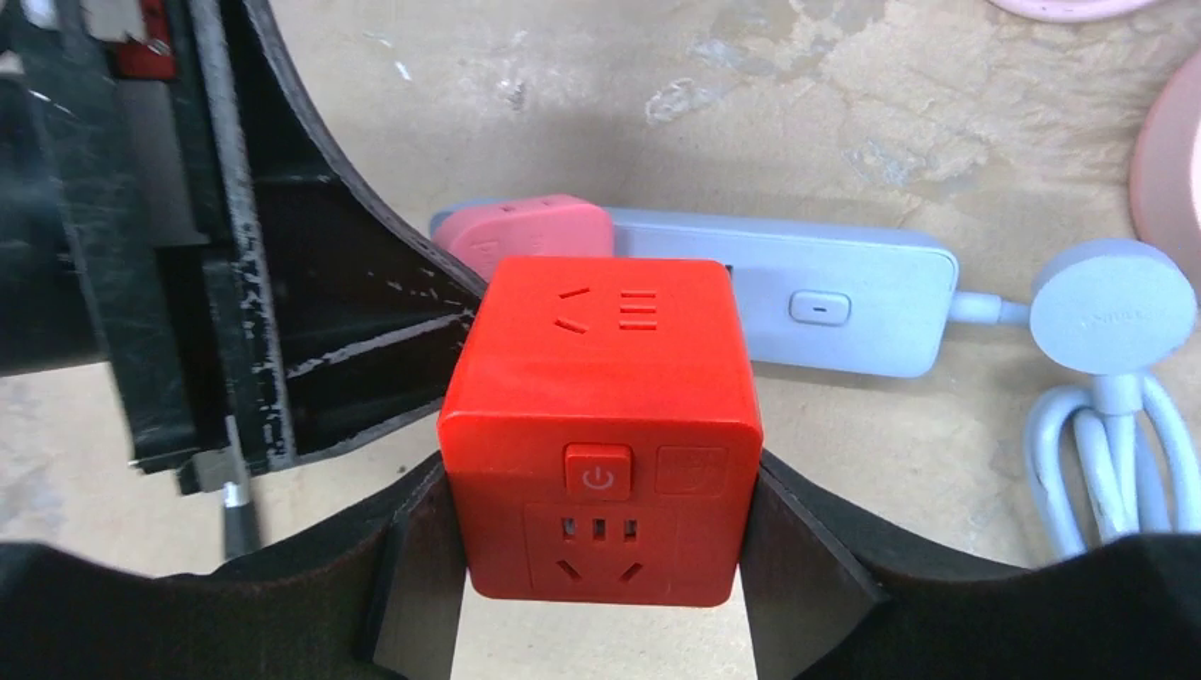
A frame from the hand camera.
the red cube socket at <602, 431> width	5.7 cm
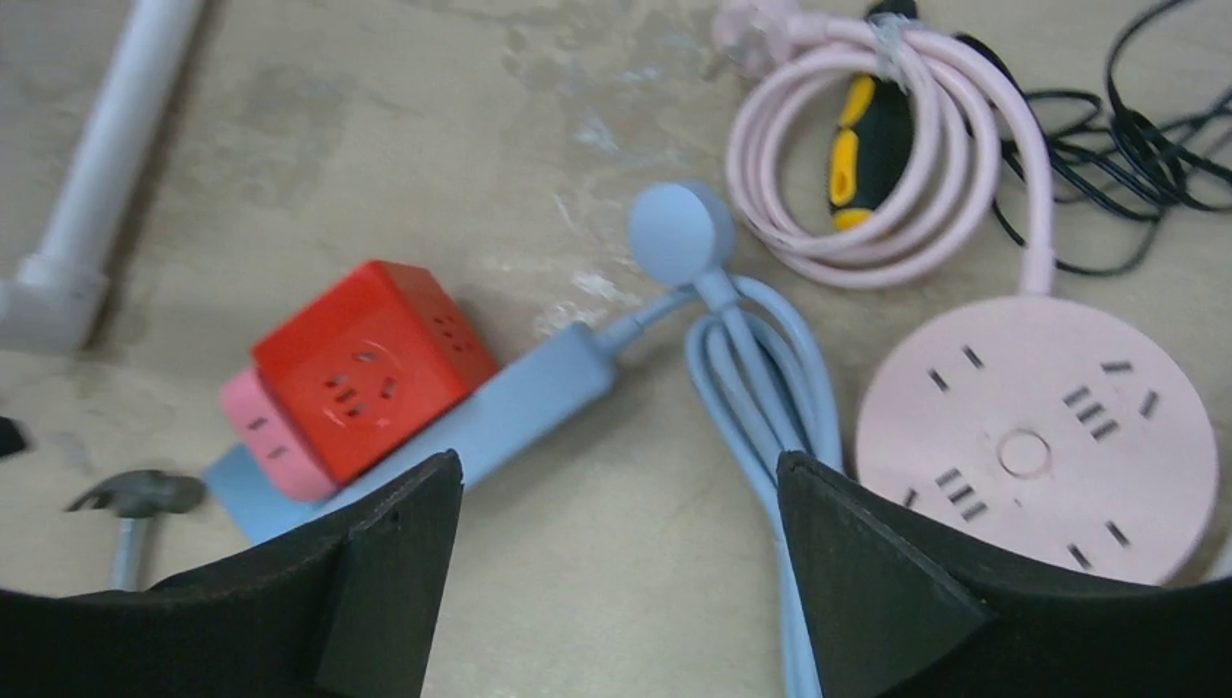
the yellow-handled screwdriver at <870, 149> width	2.7 cm
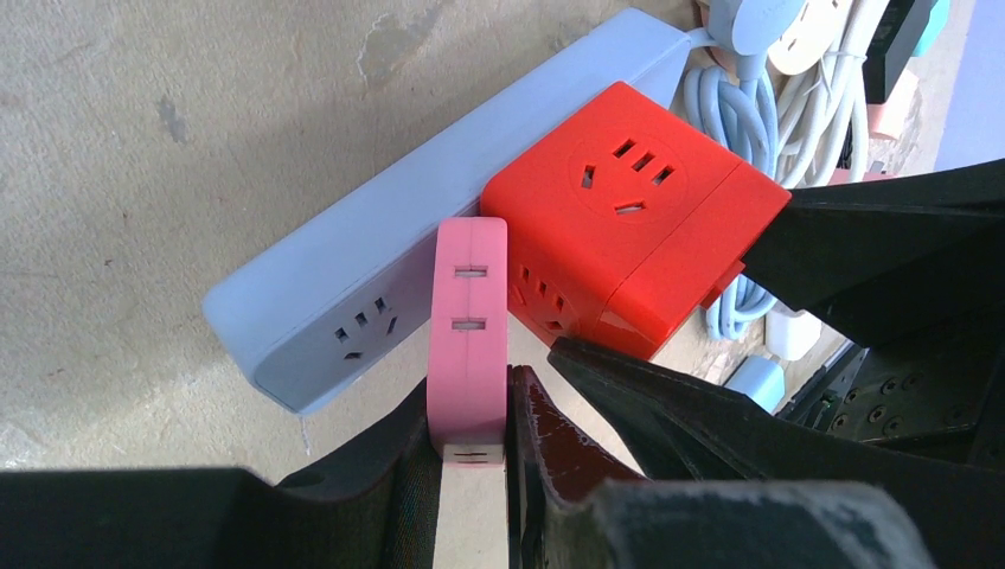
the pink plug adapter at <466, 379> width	1.6 cm
